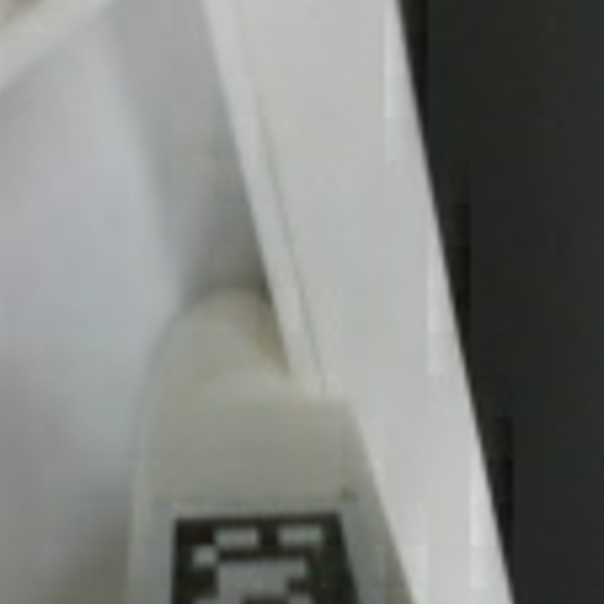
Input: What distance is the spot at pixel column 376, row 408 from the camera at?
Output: 133 millimeters
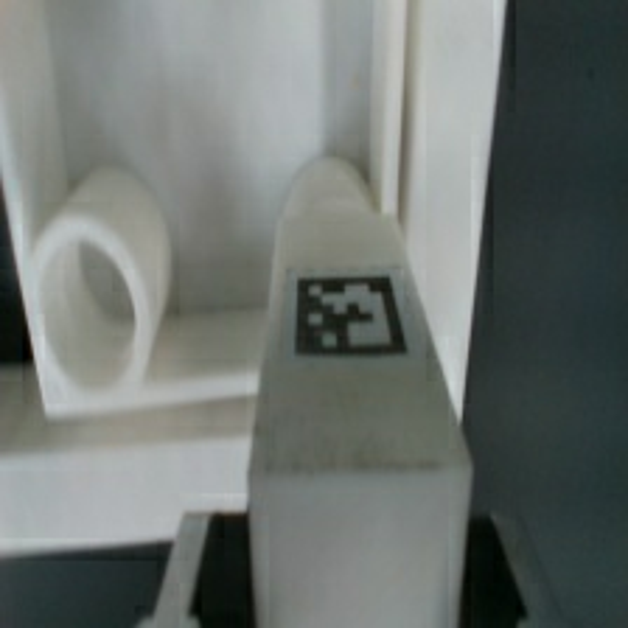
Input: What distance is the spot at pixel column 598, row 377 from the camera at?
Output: 175 millimeters
